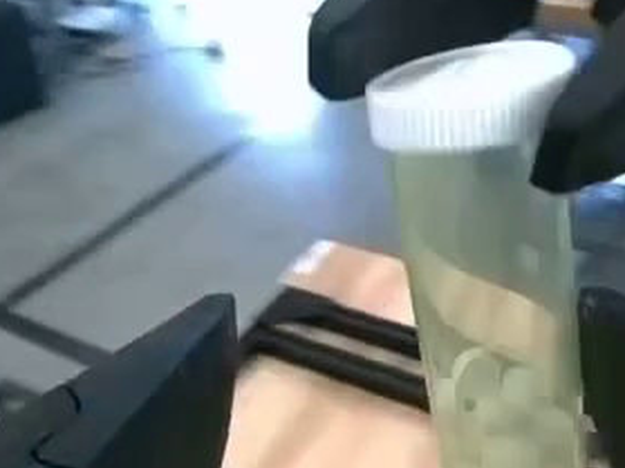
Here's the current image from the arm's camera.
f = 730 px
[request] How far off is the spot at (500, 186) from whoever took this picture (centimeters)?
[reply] 8.5 cm.
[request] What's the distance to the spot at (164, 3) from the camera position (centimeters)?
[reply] 464.0 cm.
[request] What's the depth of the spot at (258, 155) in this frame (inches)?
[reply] 112.2 in.
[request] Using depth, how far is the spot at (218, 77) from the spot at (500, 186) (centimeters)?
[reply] 363.8 cm.
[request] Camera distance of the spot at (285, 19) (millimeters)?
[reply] 4373 mm.
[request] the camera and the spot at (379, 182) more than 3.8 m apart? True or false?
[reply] False.
